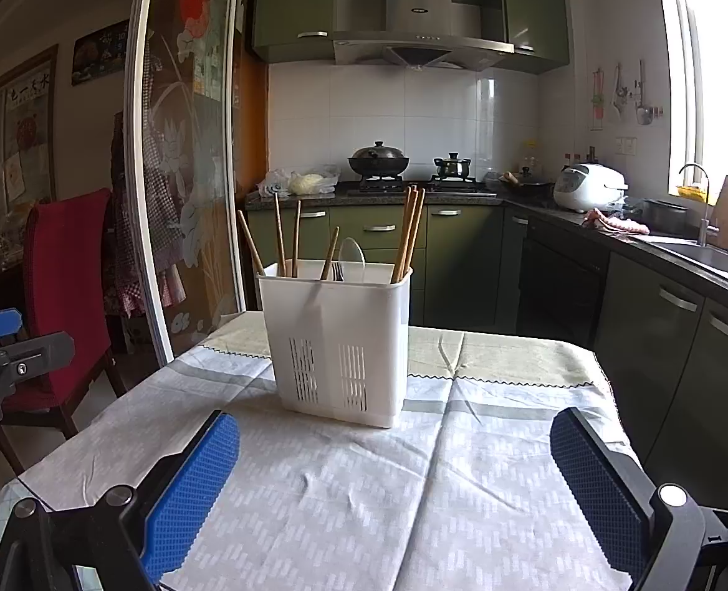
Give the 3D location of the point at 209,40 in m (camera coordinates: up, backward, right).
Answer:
(0.992, -1.162, -0.614)

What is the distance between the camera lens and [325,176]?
80.62 inches

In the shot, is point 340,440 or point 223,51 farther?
point 223,51

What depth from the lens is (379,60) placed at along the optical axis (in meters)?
1.995

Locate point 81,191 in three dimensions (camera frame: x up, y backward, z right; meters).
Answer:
(0.776, -2.179, -2.083)

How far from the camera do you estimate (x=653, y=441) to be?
746mm

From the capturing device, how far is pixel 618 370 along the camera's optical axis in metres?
0.939

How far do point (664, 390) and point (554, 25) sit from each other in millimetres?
2019

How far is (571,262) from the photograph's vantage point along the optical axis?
1.204 m

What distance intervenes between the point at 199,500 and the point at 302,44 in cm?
211.8

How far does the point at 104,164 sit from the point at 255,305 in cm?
163.1

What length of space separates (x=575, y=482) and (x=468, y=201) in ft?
6.025

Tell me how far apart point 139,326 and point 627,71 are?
9.636ft

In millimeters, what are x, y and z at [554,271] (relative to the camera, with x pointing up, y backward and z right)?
(98, -1329, 718)

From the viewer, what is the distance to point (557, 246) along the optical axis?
4.243 ft

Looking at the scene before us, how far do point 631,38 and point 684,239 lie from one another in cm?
106.0

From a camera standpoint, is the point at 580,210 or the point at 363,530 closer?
the point at 363,530

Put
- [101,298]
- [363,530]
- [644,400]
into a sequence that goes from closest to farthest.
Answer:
[363,530]
[644,400]
[101,298]

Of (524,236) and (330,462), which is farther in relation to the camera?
(524,236)

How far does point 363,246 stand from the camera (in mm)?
1866

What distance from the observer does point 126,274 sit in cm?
119.4

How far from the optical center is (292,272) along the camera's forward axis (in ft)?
1.323

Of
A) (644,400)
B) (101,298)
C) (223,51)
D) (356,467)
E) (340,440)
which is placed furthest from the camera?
(223,51)
